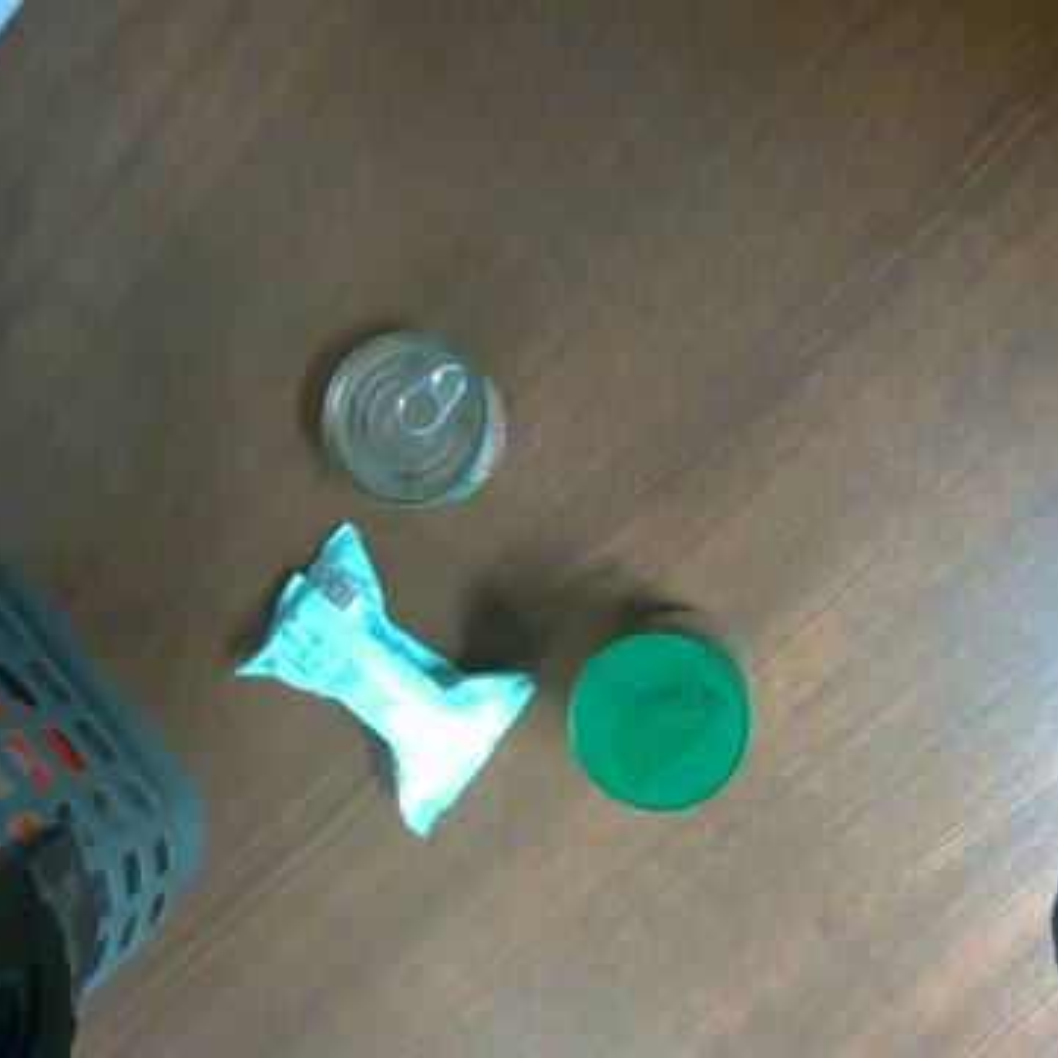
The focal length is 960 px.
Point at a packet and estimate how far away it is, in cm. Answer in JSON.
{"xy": [342, 656], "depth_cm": 41.5}
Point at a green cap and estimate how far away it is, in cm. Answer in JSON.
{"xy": [662, 692], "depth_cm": 34.6}
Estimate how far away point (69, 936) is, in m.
0.09
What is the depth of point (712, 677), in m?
0.34
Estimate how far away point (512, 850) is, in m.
0.44
